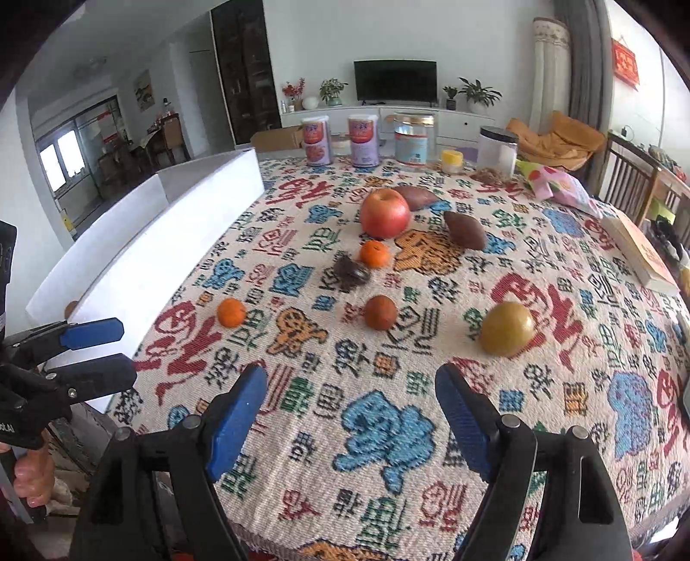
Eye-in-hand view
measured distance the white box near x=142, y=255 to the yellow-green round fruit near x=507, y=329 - 38 centimetres
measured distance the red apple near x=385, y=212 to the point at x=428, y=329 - 15 centimetres
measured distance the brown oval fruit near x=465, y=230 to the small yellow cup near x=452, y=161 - 27 centimetres
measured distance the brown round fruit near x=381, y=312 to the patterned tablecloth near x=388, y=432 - 10 centimetres
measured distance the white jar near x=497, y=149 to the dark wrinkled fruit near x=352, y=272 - 42 centimetres
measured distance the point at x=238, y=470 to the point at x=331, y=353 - 13 centimetres
